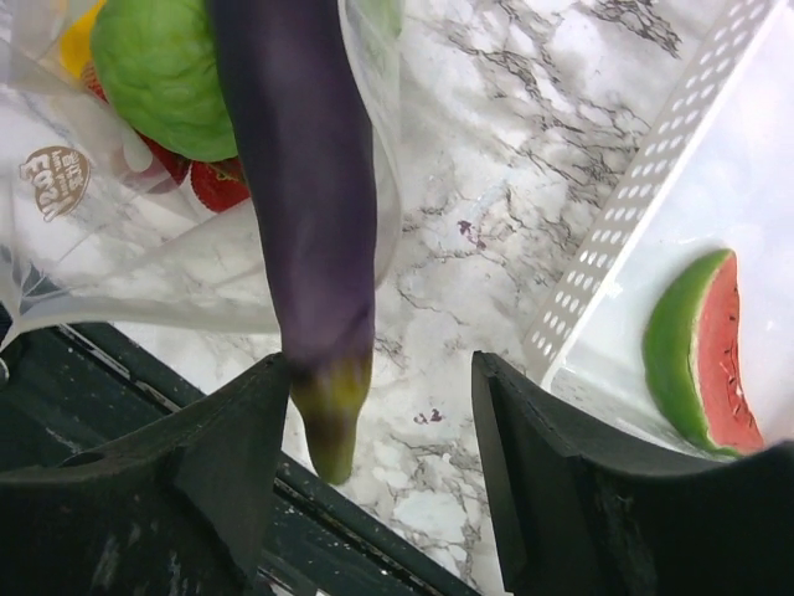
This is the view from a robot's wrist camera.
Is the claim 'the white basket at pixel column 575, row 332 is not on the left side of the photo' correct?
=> yes
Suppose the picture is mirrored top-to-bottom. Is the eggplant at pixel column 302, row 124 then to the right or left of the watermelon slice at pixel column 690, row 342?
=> left
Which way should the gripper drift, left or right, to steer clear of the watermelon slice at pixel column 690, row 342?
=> left
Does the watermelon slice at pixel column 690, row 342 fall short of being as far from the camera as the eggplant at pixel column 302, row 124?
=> no
